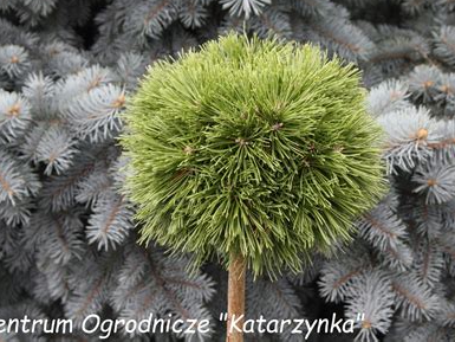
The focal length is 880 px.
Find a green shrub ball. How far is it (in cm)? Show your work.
Location: (252, 153)
Opposite edges: (127, 153), (379, 153)
Size in the image = 379 - 127 = 252 px
Physical size ≈ 31.0 cm
Distance from the camera = focal length · physical size / size in the image = 880 · 31.0 / 252 = 108.3 cm
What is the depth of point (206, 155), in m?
1.056
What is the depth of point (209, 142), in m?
1.060
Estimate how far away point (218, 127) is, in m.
1.042
